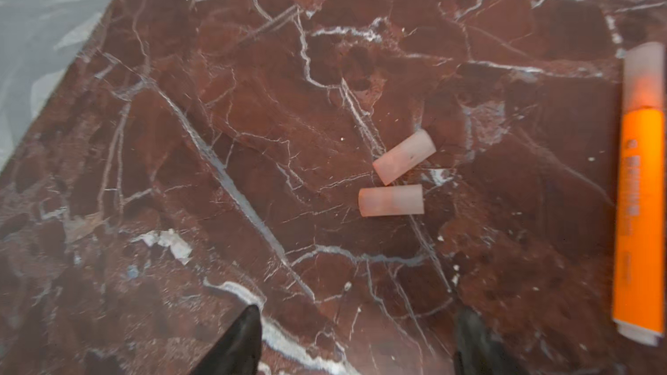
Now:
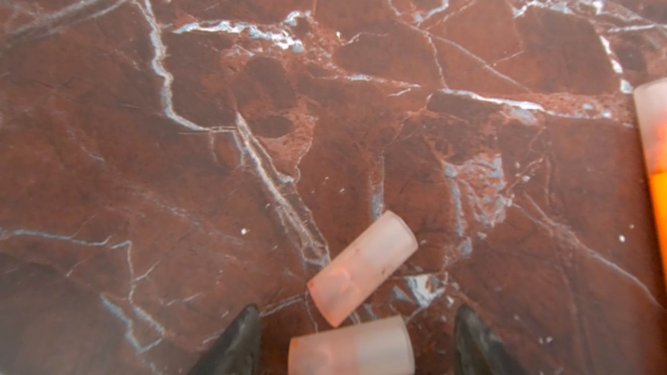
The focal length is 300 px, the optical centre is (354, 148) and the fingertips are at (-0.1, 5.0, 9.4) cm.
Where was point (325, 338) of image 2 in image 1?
[378, 189]
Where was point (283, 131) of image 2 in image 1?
[366, 87]
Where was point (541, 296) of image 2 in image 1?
[518, 188]
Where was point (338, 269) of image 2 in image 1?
[387, 156]
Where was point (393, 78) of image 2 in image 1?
[435, 55]
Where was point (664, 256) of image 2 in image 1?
[618, 168]
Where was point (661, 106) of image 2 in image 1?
[637, 65]
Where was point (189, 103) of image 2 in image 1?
[318, 73]
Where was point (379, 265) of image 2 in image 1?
[410, 154]
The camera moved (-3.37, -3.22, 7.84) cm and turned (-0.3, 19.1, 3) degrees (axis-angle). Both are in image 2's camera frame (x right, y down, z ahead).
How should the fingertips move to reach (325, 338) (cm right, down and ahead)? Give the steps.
In image 1: (378, 189)
Lens distortion: small
Without the rotation = (378, 189) rotated by (0.3, -19.1, -3) degrees = (279, 190)
Parallax in y = 190 - 338 = -148 px
Pixels from centre = 190 - 148 = 42 px
Depth = (focal length · move down - pixels from centre · move ahead) / parallax = (300 · (-3.22) - 42 · 7.84) / (-148) = (-966 - 329.28) / (-148) = -1295.28 / (-148) = 8.8 cm
Right of the camera ≈ -0.8 cm
Down from the camera ≈ 5.2 cm
From the fingertips = (right, down, depth) - fingertips = (-0.8, 5.2, 8.8) - (-0.1, 5.0, 9.4) = (-0.7, 0.2, -0.6) cm
Between the fingers? yes
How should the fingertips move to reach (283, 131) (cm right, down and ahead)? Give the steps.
In image 1: (366, 87)
Lens distortion: small, but non-square pixels can throw off triangulation
Depth by eye ≈ 11.8 cm
Right of the camera = (x - centre x) · depth / focal length = (283 - 354) · 11.8 / 300 = -2.8 cm
Down from the camera = (y - centre y) · depth / focal length = (131 - 148) · 11.8 / 300 = -0.7 cm
From the fingertips = (right, down, depth) - fingertips = (-2.8, -0.7, 11.8) - (-0.1, 5.0, 9.4) = (-2.7, -5.7, 2.4) cm
Between the fingers? no
